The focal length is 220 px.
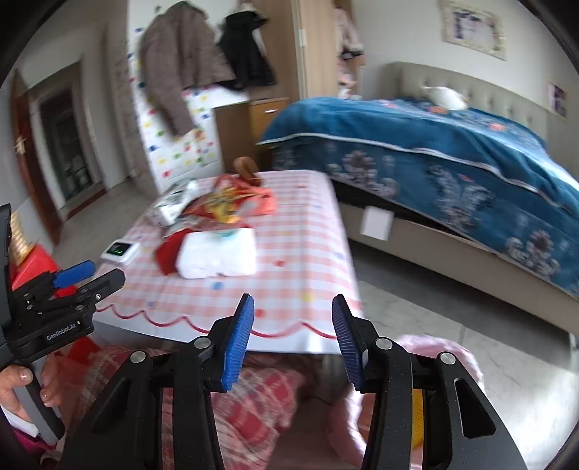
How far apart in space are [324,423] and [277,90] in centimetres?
195.6

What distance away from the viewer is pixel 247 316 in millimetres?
105

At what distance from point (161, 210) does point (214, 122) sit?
1528 millimetres

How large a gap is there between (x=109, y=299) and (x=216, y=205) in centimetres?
23.7

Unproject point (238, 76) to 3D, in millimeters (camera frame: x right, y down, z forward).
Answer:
(-415, -1303, 1313)

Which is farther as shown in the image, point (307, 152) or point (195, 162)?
point (195, 162)

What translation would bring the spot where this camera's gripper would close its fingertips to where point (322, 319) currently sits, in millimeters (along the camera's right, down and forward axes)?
(32, 42, 101)

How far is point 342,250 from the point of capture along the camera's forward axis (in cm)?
35.5

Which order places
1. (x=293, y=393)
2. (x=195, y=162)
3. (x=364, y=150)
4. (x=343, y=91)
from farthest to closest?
(x=343, y=91) → (x=195, y=162) → (x=364, y=150) → (x=293, y=393)

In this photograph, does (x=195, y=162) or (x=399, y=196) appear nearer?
(x=399, y=196)

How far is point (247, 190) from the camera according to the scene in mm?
375

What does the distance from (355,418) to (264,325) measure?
0.21 meters

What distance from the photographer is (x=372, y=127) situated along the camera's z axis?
0.48 meters

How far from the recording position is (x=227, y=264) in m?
0.28

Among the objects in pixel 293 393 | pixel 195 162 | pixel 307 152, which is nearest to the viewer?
pixel 293 393

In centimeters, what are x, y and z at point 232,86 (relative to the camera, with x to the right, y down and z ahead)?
(-48.7, -130.2, 142.9)

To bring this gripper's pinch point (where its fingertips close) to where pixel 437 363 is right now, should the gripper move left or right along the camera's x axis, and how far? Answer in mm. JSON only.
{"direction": "right", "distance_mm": 51}

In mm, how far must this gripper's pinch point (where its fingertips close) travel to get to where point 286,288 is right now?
137

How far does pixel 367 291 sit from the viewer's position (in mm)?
759

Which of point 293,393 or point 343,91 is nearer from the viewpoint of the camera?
point 293,393

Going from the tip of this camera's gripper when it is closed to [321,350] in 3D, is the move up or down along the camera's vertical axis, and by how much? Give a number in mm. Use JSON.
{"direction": "down", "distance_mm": 70}

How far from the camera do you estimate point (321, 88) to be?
150.0cm

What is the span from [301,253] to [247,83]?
5.730 ft

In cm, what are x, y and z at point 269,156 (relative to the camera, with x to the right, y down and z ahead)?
(-17.1, -67.1, 157.2)

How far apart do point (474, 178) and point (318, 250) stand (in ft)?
1.42

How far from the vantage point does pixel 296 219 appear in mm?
384

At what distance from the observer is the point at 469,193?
0.41m
